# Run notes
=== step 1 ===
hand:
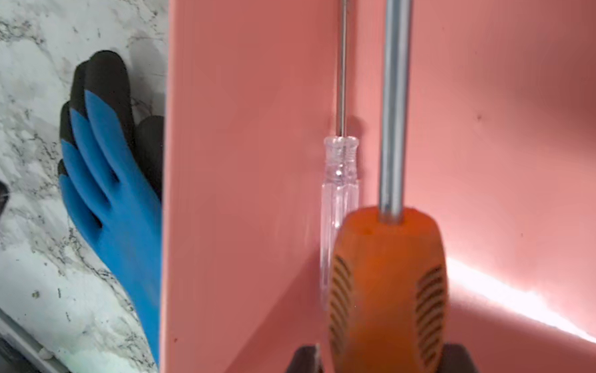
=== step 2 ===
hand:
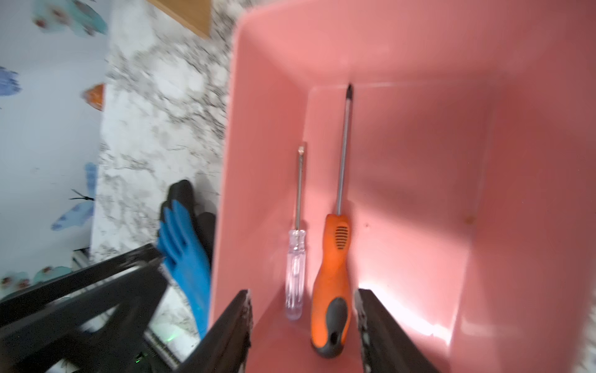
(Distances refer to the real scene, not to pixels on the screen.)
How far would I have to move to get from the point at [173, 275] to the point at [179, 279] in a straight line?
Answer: 0.5 inches
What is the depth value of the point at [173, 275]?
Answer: 9.6 inches
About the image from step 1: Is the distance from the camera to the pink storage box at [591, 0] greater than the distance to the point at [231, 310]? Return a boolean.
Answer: False
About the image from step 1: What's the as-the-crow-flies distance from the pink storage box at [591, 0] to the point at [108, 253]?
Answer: 10.5 inches
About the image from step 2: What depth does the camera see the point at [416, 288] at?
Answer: 6.0 inches
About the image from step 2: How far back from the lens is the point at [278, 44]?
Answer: 5.0 inches
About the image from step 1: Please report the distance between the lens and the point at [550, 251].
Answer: 6.2 inches
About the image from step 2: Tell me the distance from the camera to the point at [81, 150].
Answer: 16.1 inches
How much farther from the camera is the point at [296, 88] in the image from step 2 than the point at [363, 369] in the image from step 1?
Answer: 3.5 inches
